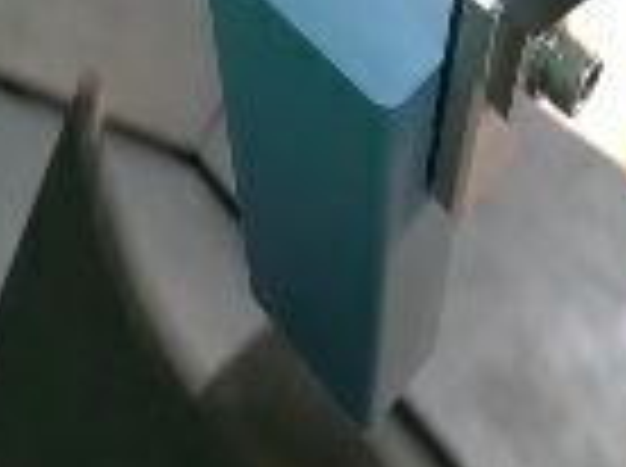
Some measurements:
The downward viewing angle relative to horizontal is 13 deg.
